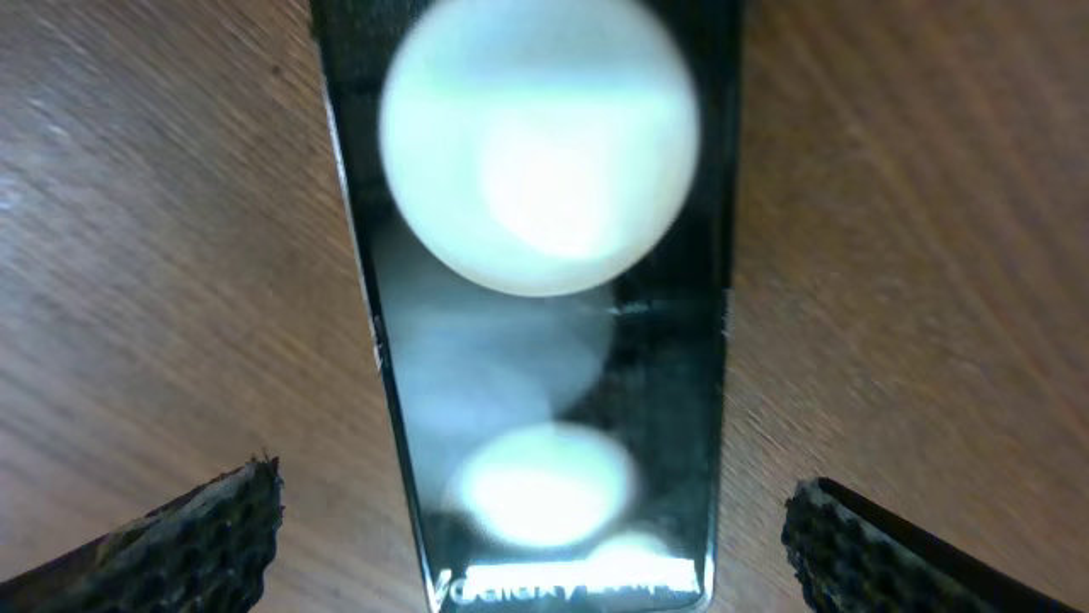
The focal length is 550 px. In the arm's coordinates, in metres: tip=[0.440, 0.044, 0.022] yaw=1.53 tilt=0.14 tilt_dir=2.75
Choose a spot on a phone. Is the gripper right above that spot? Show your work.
Phone: pixel (553, 390)
Going straight down, the gripper lands at: (535, 428)
Error right in the picture ≈ 0.005 m
Error up in the picture ≈ 0.009 m
Picture right, in the arm's axes = (cos(yaw), sin(yaw)) = (cos(1.53), sin(1.53)) = (0.041, 0.999)
Picture up, in the arm's axes = (-sin(yaw), cos(yaw)) = (-0.999, 0.041)
Move = error right · picture right + error up · picture up = 0.005 · (0.041, 0.999) + 0.009 · (-0.999, 0.041) = (-0.009, 0.005) m
Target = tip + move = (0.440, 0.044) + (-0.009, 0.005) = (0.431, 0.049) m
Length of the move = √((-0.009)² + 0.005²) = 0.010 m
Lined up (within 0.02 m)? 0.010 < 0.02, so yes
